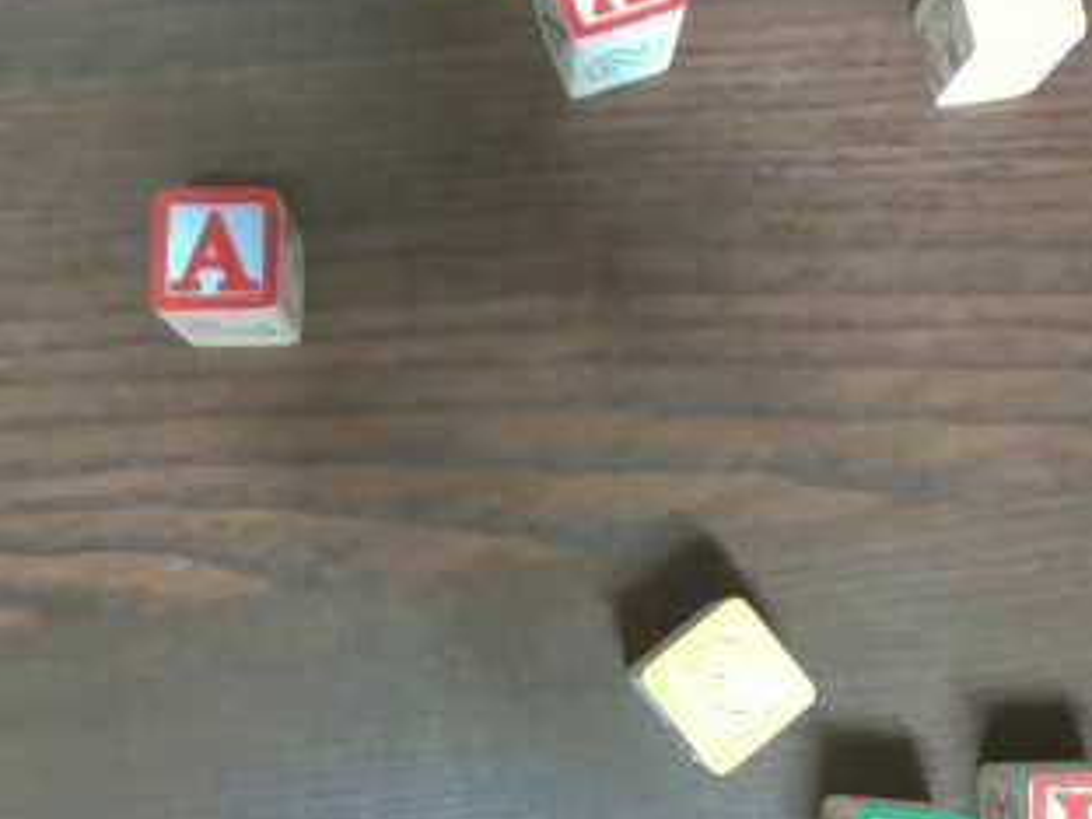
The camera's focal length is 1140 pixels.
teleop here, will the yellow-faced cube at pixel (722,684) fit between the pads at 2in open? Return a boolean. true
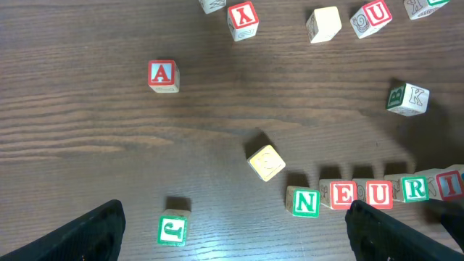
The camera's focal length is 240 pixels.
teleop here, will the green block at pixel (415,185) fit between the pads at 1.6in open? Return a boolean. true
